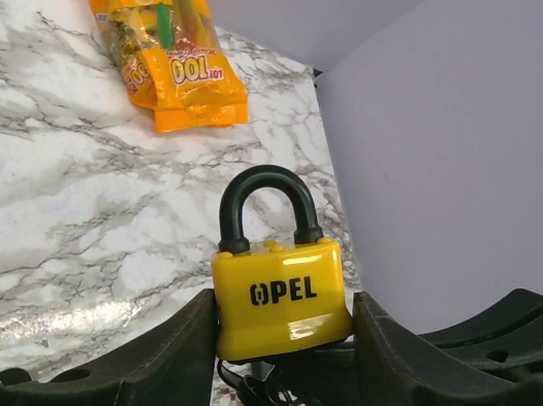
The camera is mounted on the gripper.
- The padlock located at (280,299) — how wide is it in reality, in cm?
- Something like 4.3 centimetres.
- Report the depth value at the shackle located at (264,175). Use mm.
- Around 140 millimetres.
